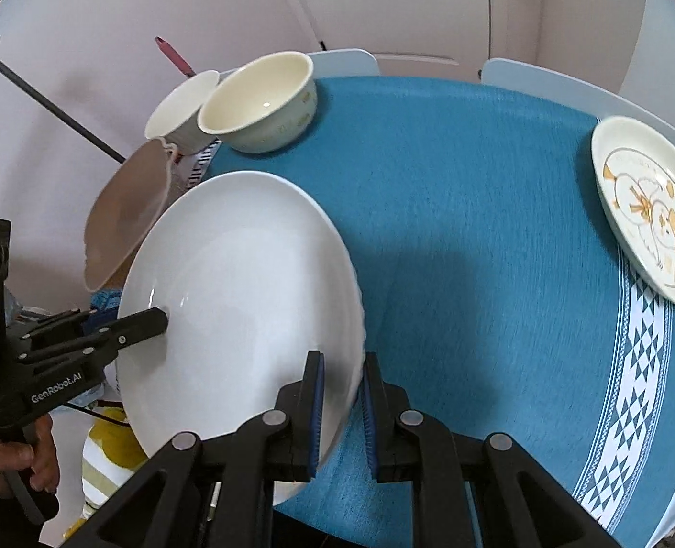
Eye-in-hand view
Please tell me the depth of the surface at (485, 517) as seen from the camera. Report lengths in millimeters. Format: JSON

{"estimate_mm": 46}

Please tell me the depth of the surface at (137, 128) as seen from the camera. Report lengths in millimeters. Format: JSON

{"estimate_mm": 573}

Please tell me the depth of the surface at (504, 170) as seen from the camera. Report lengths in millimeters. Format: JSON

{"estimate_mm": 182}

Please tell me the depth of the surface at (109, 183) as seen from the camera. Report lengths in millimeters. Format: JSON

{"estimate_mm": 259}

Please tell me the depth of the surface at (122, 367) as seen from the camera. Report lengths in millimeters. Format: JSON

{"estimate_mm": 142}

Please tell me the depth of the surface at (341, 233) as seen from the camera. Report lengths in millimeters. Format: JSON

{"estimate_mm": 208}

